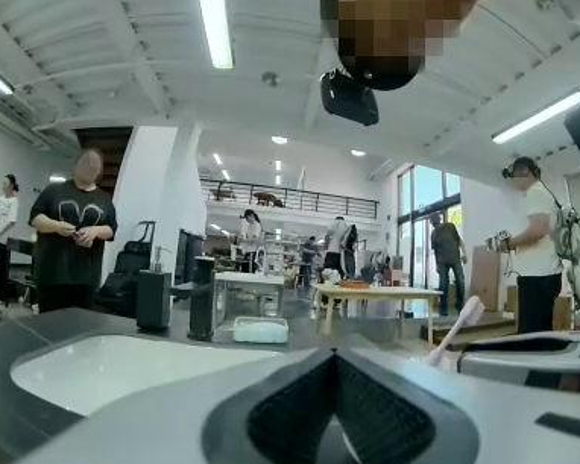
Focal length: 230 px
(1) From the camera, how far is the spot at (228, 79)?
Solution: ~7.5 feet
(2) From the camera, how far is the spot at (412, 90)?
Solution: ~6.4 feet
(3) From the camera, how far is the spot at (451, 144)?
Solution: ~8.1 feet
